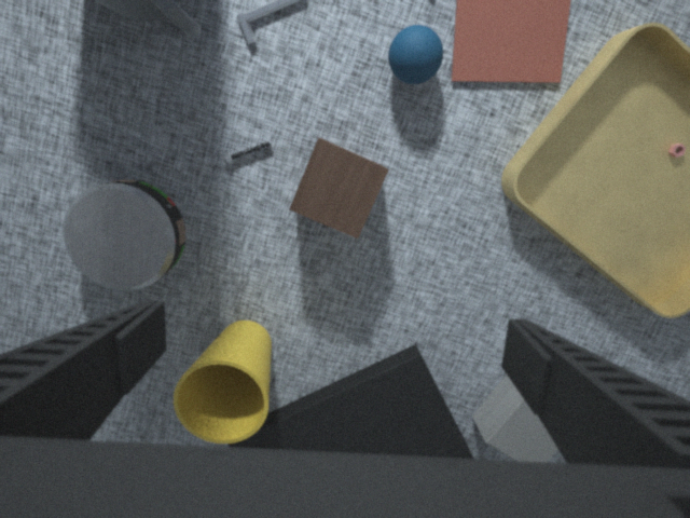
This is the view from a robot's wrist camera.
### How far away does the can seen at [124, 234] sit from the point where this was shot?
Around 34.4 cm

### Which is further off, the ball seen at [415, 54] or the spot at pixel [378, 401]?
The spot at pixel [378, 401]

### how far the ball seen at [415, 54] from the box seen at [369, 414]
Around 29.7 cm

